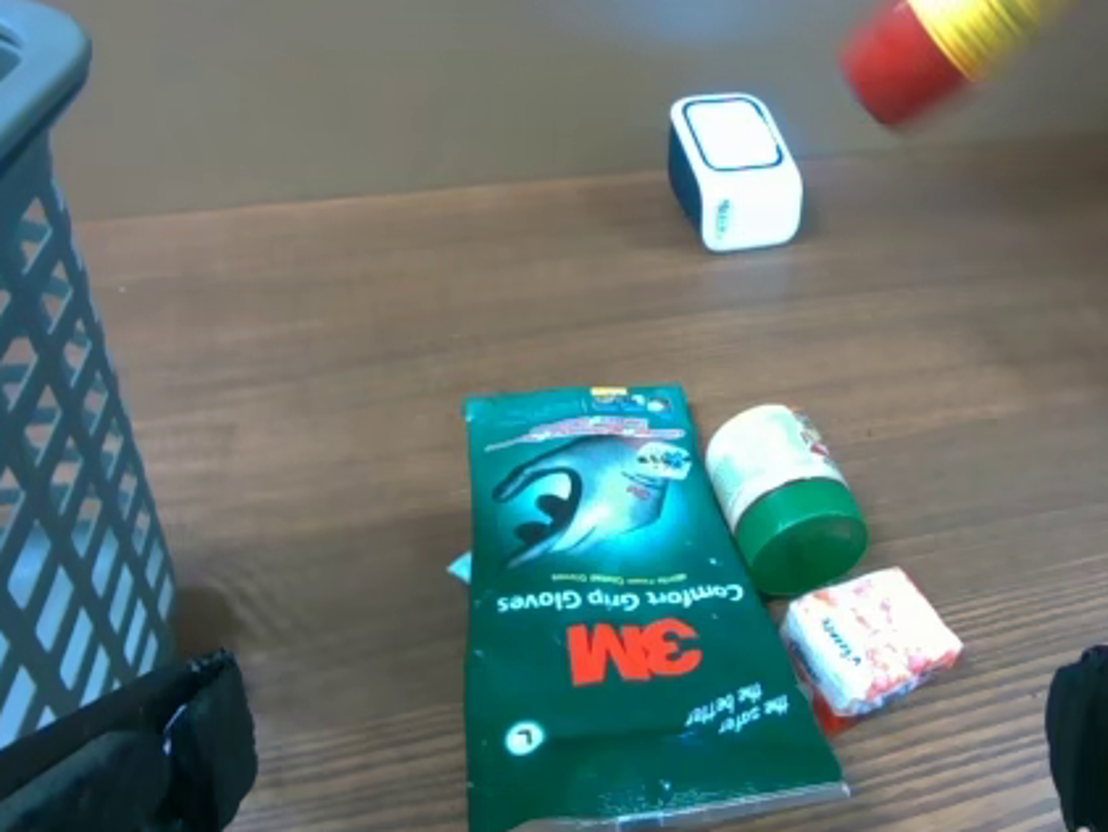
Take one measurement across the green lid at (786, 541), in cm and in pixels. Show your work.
True span ≈ 6.0 cm
Edge pixels: (746, 558), (858, 512)
Apparent span = sqrt((858 - 746)^2 + (558 - 512)^2) = 121 px
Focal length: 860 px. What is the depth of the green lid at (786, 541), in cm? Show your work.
Depth = focal length * true span / apparent span = 860 * 6.0 / 121 = 42.6 cm
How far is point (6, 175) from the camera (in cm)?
21.3
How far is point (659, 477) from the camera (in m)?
0.465
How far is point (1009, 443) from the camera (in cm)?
55.5
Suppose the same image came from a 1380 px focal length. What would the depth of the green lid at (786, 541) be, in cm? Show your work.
Depth = focal length * true span / apparent span = 1380 * 6.0 / 121 = 68.4 cm
